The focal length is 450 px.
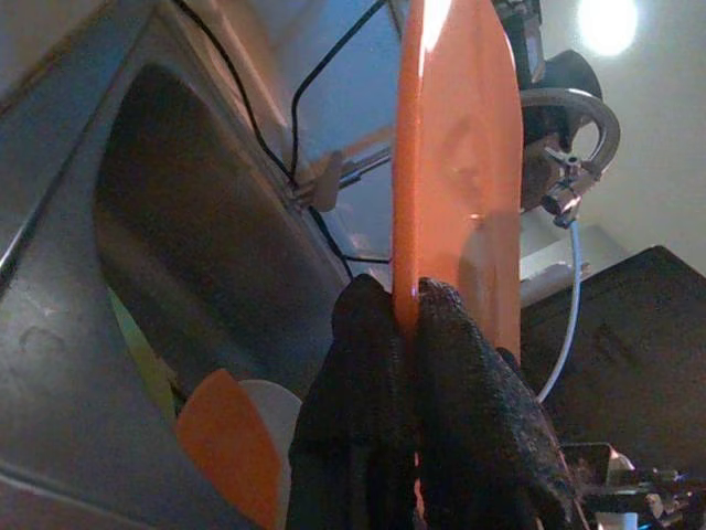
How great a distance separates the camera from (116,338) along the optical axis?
15.1 centimetres

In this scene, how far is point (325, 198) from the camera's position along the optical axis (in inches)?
21.04

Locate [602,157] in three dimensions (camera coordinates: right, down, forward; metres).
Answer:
(0.202, -0.091, 0.361)

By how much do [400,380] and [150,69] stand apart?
0.33 metres

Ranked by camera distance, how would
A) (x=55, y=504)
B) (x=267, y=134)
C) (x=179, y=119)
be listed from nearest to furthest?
(x=55, y=504), (x=179, y=119), (x=267, y=134)

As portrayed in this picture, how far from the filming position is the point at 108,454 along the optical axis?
126 millimetres

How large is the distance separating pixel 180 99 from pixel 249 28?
0.14 metres

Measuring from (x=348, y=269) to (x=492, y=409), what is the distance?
0.65 meters

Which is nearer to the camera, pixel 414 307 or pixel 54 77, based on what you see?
pixel 414 307

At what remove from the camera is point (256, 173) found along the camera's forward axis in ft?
1.57

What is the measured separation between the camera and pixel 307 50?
47.5 centimetres

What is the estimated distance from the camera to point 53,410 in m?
0.12

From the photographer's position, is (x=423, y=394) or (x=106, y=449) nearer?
(x=423, y=394)

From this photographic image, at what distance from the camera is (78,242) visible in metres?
0.15

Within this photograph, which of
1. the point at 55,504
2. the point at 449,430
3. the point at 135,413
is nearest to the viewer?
the point at 449,430

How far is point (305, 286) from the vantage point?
582mm

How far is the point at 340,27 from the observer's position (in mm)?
463

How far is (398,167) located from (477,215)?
0.12 m

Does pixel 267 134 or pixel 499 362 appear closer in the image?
pixel 499 362

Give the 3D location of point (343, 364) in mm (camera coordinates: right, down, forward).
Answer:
(-2, 15, 70)

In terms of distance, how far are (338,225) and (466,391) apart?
0.61 meters

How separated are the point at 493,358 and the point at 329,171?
49.5 centimetres

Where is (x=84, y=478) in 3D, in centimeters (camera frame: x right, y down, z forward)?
(-7.2, 5.5, 11.6)
